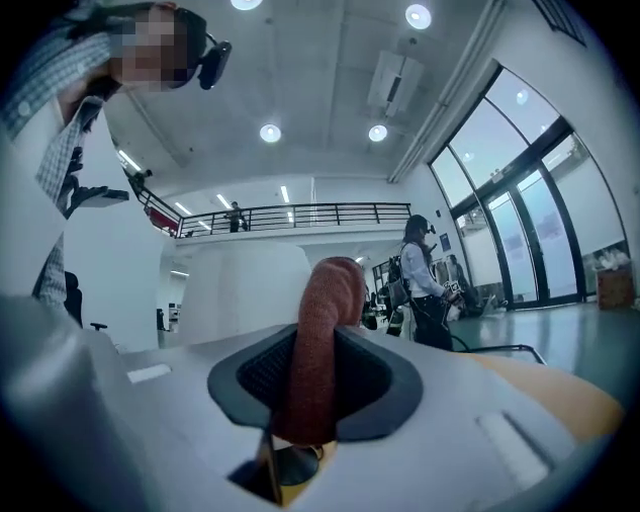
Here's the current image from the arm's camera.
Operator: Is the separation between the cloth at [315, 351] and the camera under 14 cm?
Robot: yes
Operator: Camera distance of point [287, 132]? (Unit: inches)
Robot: roughly 141.5 in
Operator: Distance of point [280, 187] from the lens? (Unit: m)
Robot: roughly 4.815 m
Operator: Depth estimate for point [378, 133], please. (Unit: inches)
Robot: roughly 126.9 in
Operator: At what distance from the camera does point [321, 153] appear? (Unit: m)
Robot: roughly 4.302 m
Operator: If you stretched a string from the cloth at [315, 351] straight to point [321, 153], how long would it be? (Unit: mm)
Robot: roughly 5371 mm
